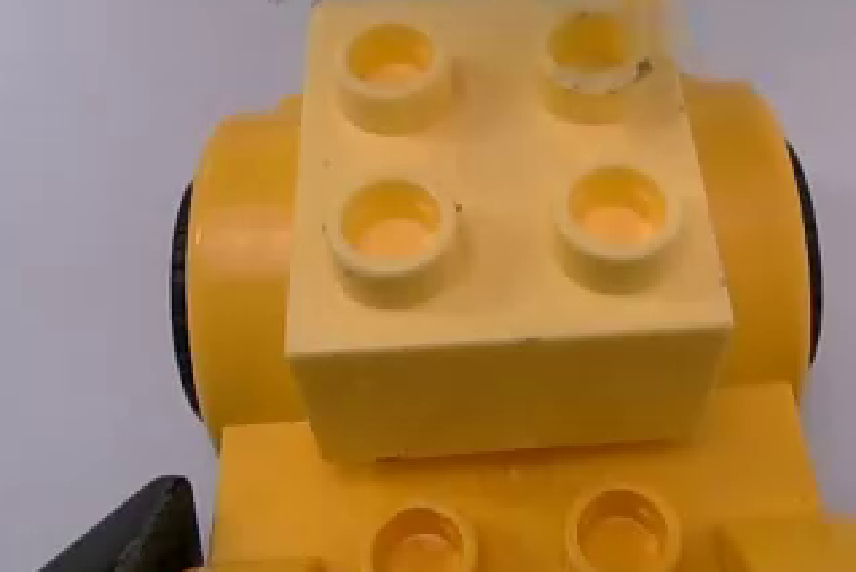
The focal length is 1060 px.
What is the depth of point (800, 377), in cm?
9.6
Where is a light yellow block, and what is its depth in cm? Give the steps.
Position in the image: (511, 286)
Opposite edges: (292, 234), (707, 209)
Size in the image = sqrt((707 - 292)^2 + (234 - 209)^2) = 416 px
Physical size: about 3.1 cm
Distance = focal length * physical size / size in the image = 1060 * 3.1 / 416 = 7.9 cm
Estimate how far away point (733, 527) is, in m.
0.08
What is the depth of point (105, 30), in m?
0.16
